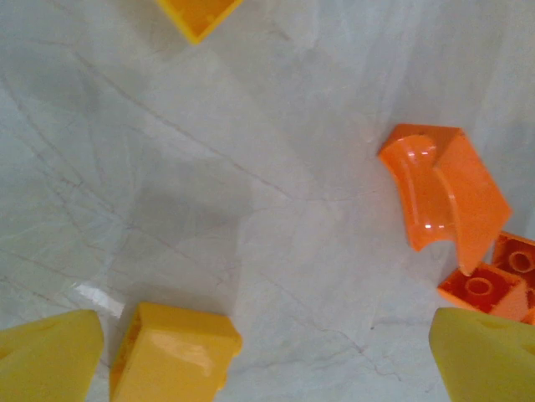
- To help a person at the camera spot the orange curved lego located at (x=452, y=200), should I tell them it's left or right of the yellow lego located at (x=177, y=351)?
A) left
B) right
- B
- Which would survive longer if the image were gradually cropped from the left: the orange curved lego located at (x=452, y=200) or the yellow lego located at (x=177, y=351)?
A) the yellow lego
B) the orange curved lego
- B
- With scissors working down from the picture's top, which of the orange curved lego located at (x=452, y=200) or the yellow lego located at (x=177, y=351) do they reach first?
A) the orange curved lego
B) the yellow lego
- A
